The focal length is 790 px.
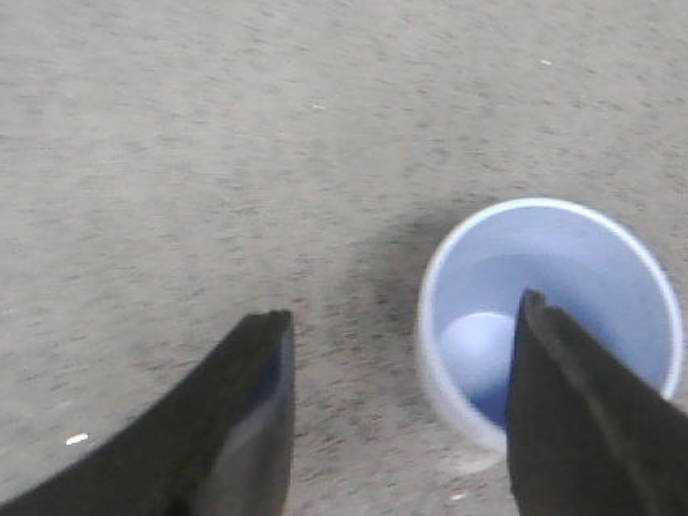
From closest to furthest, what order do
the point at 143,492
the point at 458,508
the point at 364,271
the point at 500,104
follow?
the point at 143,492
the point at 458,508
the point at 364,271
the point at 500,104

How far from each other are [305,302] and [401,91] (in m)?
0.11

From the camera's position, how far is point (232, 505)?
0.09 m

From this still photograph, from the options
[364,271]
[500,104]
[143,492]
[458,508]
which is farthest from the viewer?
[500,104]

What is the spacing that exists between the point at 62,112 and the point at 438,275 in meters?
0.21

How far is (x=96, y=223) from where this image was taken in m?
0.35

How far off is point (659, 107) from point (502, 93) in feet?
0.26

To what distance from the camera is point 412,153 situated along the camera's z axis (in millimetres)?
365

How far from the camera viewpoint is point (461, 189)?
1.184 feet

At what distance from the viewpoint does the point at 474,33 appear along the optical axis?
15.08 inches

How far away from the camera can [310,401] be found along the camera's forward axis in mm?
335

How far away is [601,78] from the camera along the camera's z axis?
0.38 m

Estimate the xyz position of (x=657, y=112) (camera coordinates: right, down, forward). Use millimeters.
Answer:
(152, -70, 373)

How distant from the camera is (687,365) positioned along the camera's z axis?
34.0 centimetres

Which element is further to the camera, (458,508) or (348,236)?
(348,236)

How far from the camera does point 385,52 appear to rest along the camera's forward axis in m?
0.38

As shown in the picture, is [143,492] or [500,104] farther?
[500,104]

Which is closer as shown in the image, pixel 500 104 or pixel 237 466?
pixel 237 466

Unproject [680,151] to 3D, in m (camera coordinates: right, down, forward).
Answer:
(0.160, -0.050, 0.368)

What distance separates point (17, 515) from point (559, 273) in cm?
24.0

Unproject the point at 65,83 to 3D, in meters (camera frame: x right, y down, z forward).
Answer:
(-0.128, -0.081, 0.373)

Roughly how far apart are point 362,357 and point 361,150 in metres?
0.10

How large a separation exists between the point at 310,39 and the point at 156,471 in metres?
0.33
